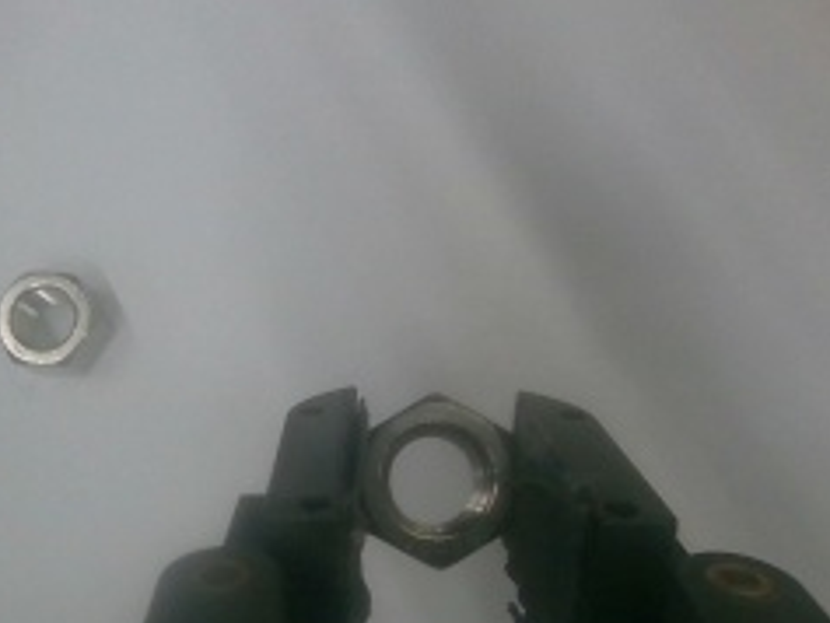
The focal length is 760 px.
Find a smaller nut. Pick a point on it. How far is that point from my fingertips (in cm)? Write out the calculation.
Where the fingertips would meet: pixel (419, 459), depth ≈ 11.2 cm
Smaller nut: pixel (43, 316), depth ≈ 17.9 cm
Ahead = object depth - fingertip depth = 17.9 - 11.2 = 6.7 cm
Right of the fingertips ≈ -8.3 cm
Down from the fingertips ≈ -3.0 cm
Total distance = sqrt(ahead^2 + right^2 + down^2) = sqrt(6.7^2 + (-8.3)^2 + (-3.0)^2) = 11.1 cm
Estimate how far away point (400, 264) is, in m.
0.182
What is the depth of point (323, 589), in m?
0.080
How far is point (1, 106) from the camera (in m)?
0.186
